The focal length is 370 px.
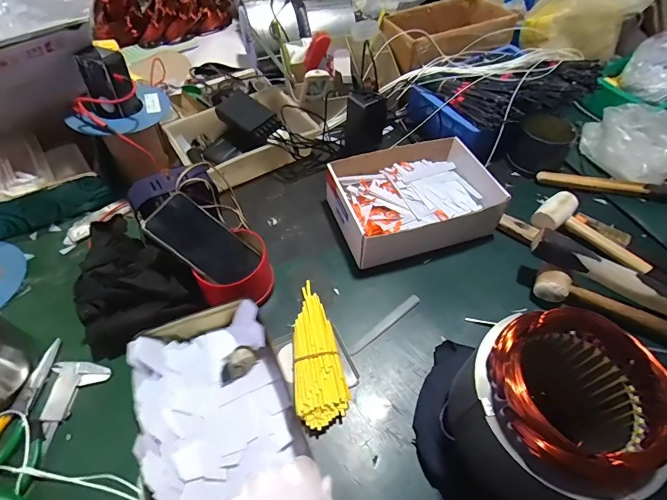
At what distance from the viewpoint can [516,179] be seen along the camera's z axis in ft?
2.357

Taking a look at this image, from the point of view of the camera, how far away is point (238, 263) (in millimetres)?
537

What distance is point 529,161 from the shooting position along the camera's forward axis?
72.3 cm

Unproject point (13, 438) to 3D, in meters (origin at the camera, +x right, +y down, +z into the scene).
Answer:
(-0.358, 0.211, 0.419)

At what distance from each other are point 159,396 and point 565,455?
0.363 metres

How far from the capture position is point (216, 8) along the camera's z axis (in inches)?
42.13

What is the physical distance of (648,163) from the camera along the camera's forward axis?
2.261ft

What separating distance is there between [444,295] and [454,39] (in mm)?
600

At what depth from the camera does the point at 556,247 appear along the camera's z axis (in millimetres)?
511

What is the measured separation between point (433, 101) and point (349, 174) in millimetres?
250

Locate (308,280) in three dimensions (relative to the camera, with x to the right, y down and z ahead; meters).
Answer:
(-0.037, 0.045, 0.562)

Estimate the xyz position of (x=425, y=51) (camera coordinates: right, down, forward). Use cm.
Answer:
(19.1, -41.2, 77.5)

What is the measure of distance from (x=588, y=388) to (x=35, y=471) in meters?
0.581

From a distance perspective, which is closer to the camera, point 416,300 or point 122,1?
point 416,300

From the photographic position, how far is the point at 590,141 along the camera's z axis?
2.516 feet

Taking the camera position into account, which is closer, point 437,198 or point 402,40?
point 437,198

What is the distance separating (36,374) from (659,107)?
1.183 m

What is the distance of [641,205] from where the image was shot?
27.10 inches

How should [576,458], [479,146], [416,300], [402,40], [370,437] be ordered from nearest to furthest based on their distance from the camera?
[576,458] < [370,437] < [416,300] < [479,146] < [402,40]

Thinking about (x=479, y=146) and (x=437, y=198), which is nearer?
(x=437, y=198)

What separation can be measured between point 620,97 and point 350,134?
0.603m

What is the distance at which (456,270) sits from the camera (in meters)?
0.580

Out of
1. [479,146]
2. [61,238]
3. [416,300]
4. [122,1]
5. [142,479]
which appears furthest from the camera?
[122,1]
